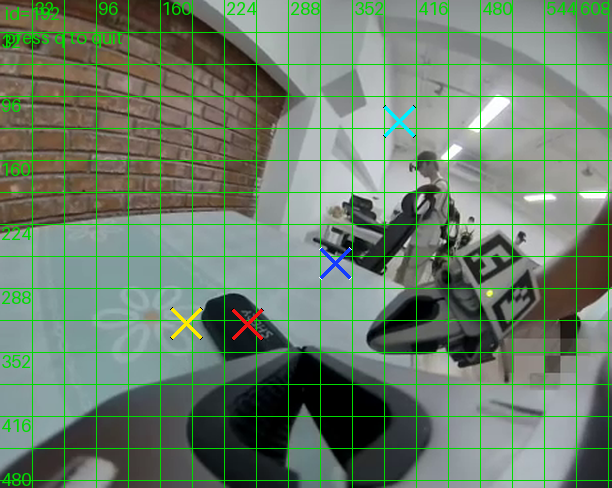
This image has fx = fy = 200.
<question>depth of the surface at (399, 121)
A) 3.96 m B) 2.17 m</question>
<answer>A)</answer>
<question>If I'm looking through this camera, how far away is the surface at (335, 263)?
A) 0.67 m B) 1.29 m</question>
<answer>A)</answer>
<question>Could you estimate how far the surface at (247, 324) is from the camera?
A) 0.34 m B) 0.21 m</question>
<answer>B)</answer>
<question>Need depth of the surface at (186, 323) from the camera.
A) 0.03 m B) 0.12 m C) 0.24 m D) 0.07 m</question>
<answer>C)</answer>
